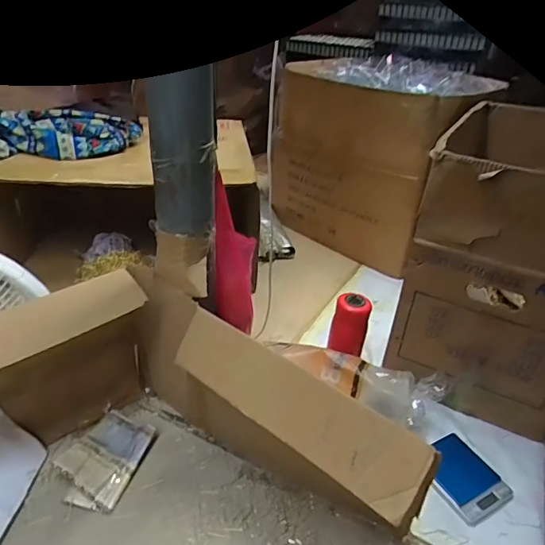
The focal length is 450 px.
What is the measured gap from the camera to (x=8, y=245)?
1.191 metres

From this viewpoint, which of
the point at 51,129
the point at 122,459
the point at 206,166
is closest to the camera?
the point at 206,166

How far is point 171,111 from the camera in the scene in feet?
1.881

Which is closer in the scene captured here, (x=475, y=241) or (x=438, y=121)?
(x=475, y=241)

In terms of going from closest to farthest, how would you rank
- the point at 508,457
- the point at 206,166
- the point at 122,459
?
the point at 206,166
the point at 122,459
the point at 508,457

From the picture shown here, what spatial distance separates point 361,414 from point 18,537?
0.511 m

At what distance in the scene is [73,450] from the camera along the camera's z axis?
2.359ft

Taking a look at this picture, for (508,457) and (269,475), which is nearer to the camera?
(269,475)

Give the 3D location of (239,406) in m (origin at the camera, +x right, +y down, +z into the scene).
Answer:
(-0.043, 0.176, 0.589)

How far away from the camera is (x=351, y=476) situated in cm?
50.1

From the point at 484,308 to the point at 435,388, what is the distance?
167mm

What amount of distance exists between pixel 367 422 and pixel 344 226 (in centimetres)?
93.1

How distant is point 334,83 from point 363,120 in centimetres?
13.5

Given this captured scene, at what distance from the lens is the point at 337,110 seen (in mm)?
1253

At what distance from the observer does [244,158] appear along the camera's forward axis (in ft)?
3.739

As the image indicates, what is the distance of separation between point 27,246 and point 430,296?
1.050m

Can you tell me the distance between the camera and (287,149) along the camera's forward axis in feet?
4.708

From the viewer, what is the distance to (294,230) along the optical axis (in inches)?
59.90

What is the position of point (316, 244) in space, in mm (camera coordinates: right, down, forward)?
(144, -92, 1465)

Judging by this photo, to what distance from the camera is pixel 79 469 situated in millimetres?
691

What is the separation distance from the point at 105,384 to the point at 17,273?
0.876ft

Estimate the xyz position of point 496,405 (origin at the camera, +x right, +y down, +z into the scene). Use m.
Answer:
(0.425, 0.252, 0.849)

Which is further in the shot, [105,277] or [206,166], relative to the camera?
[105,277]
